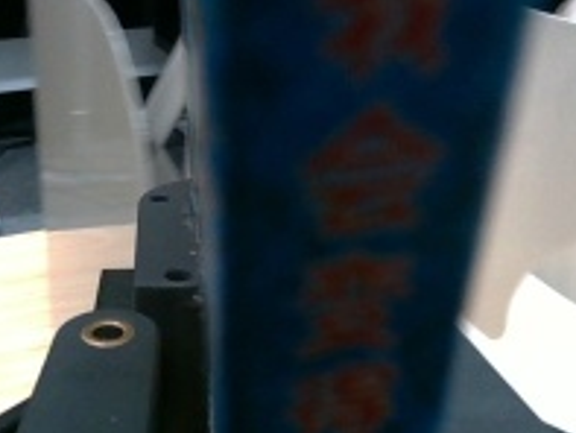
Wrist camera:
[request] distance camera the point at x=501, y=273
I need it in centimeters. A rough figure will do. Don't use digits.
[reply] twenty-nine centimetres
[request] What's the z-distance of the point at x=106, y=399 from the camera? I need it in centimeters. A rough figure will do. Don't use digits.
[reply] six centimetres
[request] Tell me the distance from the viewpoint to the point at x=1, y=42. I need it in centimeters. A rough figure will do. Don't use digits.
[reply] one hundred seventy-four centimetres
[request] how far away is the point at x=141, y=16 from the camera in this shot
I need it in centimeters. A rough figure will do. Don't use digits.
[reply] two hundred two centimetres
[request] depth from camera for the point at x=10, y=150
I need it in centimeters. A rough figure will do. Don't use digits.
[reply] two hundred five centimetres
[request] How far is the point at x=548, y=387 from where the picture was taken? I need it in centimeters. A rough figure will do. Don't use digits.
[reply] thirty centimetres
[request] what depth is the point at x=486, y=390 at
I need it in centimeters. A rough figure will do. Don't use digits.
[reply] seven centimetres
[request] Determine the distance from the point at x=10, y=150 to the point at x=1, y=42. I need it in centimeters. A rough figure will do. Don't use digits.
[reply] forty-three centimetres
